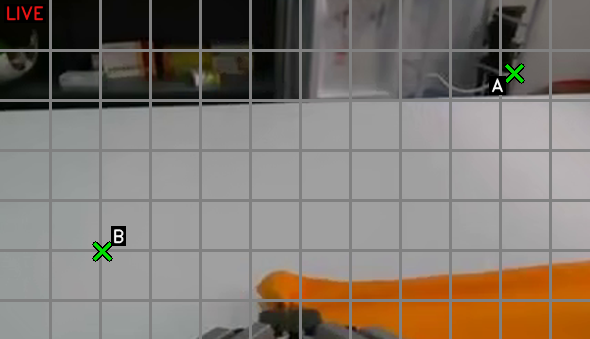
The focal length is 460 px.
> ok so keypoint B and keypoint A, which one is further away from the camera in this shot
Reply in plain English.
Keypoint A, it's more distant.
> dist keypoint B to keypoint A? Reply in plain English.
It comes to 5.3 feet.
